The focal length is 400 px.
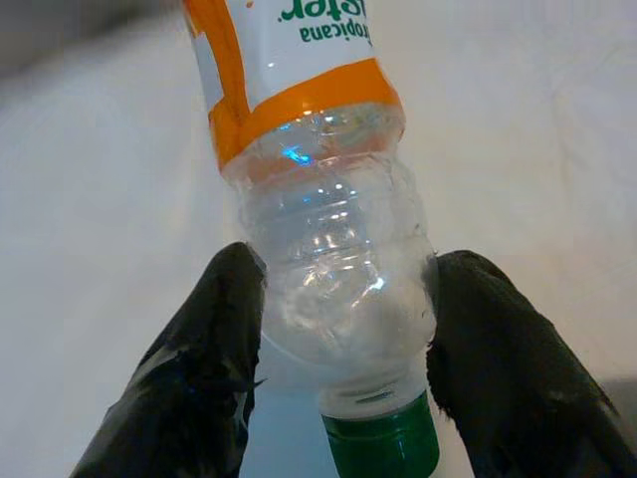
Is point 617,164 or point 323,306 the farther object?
point 617,164

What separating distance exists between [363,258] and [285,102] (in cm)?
4.1

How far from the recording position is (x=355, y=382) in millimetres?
97

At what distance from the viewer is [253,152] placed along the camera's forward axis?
0.328 ft

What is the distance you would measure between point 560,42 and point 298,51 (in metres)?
0.268

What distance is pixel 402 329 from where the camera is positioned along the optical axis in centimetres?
9.3

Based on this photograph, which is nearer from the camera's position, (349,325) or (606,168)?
(349,325)

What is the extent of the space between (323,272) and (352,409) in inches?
1.34

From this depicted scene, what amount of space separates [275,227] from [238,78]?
0.123 feet

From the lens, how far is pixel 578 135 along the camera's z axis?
0.776 feet

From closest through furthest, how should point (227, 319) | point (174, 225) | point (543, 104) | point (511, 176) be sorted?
1. point (227, 319)
2. point (174, 225)
3. point (511, 176)
4. point (543, 104)

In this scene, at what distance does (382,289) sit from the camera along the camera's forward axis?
0.095 m

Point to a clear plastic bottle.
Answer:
(319, 258)

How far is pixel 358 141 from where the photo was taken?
0.102 meters

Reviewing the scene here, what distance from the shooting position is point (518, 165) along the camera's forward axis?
8.82 inches

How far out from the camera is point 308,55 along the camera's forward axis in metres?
0.096

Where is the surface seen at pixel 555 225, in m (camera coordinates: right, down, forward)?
(0.121, -0.005, 0.204)

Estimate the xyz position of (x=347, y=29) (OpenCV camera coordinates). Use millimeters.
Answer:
(8, -52, 101)
